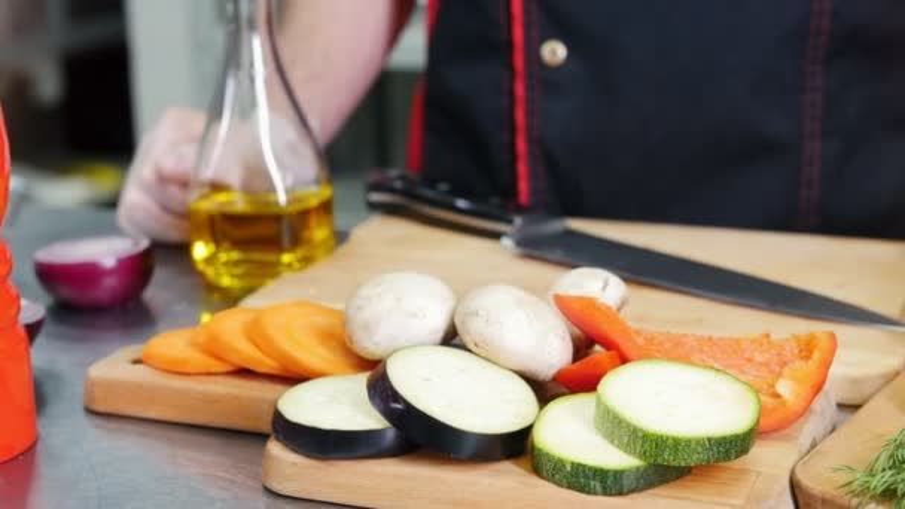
how far is the orange bell pepper slice at x=739, y=357 from the halved red onion at x=94, y=270 in real life
[m] A rough figure will do. Tell me briefly.
0.4 m or so.

How much further from the lens than the white mushroom at x=398, y=313 is the halved red onion at x=94, y=270 in m? A rough figure will do. Tell me briefly.
The halved red onion at x=94, y=270 is 0.2 m farther back.

I want the one farther from the camera, the orange bell pepper slice at x=739, y=357 or point x=250, y=9. Tell me briefly.
It would be point x=250, y=9.

Is point x=420, y=374 farther from the camera than point x=238, y=188?
No.

Let me know whether point x=356, y=17 is farther from the camera than 1.9 m.
No.

